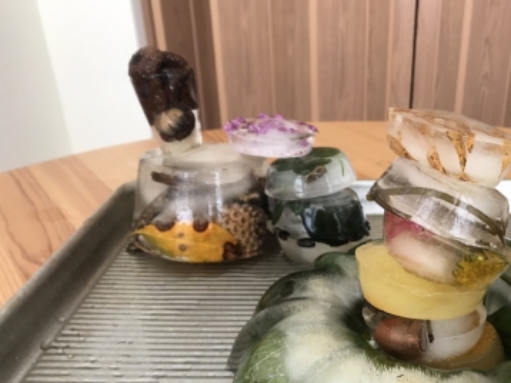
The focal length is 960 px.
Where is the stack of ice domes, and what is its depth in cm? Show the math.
Location: (437, 240)
Opposite edges: (428, 363), (448, 112)
Size in pixels = sqrt((448 - 428)^2 + (363 - 112)^2) = 252 px
Actual size ≈ 12.2 cm
Distance = focal length * actual size / size in pixels = 960 * 12.2 / 252 = 46.5 cm
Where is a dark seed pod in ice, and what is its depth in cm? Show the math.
Location: (401, 337)
Opposite edges: (374, 330), (427, 343)
Size in pixels = sqrt((427 - 374)^2 + (343 - 330)^2) = 55 px
Actual size ≈ 2.8 cm
Distance = focal length * actual size / size in pixels = 960 * 2.8 / 55 = 48.9 cm
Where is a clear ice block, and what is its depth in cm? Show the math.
Location: (443, 225)
Opposite edges: (378, 180), (506, 267)
Size in pixels = sqrt((506 - 378)^2 + (267 - 180)^2) = 155 px
Actual size ≈ 7.4 cm
Distance = focal length * actual size / size in pixels = 960 * 7.4 / 155 = 45.8 cm
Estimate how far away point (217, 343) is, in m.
0.569
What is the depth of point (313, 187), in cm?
62.4
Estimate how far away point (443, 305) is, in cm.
47.4
